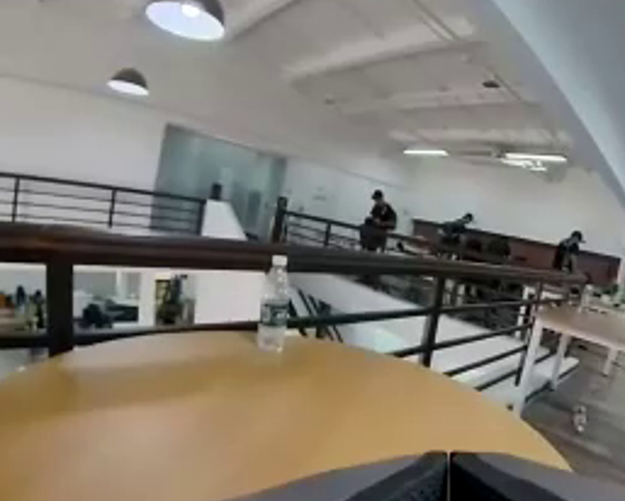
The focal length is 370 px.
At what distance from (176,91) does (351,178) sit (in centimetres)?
323.5

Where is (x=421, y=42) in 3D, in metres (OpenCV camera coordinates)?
(1.213, -2.643, 4.166)

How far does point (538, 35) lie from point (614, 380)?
3.31m

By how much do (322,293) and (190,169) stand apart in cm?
295.2

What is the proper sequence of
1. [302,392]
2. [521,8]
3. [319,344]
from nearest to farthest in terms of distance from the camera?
[302,392] < [319,344] < [521,8]

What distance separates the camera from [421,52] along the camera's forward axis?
4.30 meters

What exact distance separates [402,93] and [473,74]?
154.4cm

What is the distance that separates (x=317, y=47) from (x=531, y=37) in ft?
14.48

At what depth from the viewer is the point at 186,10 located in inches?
85.09

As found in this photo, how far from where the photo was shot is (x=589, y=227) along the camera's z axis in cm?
449.3

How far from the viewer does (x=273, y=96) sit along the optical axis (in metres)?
6.50

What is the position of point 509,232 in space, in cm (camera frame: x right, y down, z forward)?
(309.3, -32.8, 527.4)

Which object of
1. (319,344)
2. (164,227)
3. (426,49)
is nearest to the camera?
(319,344)

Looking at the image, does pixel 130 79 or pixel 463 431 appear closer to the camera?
pixel 463 431

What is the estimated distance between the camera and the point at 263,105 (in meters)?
6.47

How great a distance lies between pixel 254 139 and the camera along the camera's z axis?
6.54 m

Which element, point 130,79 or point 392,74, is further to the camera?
point 392,74

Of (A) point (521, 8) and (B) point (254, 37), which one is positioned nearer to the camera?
(A) point (521, 8)

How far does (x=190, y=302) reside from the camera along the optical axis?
5.36 meters

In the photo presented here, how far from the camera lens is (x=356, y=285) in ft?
16.87

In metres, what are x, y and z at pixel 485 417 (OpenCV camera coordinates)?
(0.341, 0.354, 0.659)

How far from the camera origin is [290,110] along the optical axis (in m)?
6.72

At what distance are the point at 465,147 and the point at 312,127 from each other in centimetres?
289.7
